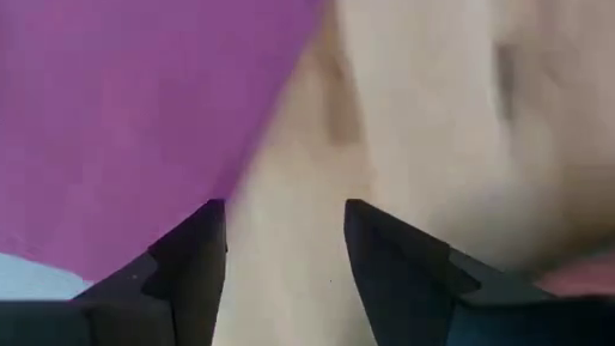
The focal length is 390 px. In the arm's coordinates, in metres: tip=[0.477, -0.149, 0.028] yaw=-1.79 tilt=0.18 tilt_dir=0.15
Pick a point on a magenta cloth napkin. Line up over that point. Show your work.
Magenta cloth napkin: pixel (85, 54)
Going straight down, the gripper lands at: (288, 189)
Gap right in the picture ≈ -0.068 m
Gap up in the picture ≈ 0.046 m
Picture right, in the arm's axes = (cos(yaw), sin(yaw)) = (cos(-1.79), sin(-1.79)) = (-0.217, -0.976)
Picture up, in the arm's axes = (-sin(yaw), cos(yaw)) = (0.976, -0.217)
Move = gap right * picture right + gap up * picture up = -0.068 * (-0.217, -0.976) + 0.046 * (0.976, -0.217) = (0.060, 0.056) m
Target = tip + move = (0.477, -0.149) + (0.060, 0.056) = (0.537, -0.093) m
Distance to move = sqrt(0.060^2 + 0.056^2) = 0.082 m
Lined up before the move (within 0.02 m)? 0.082 >= 0.02, so no
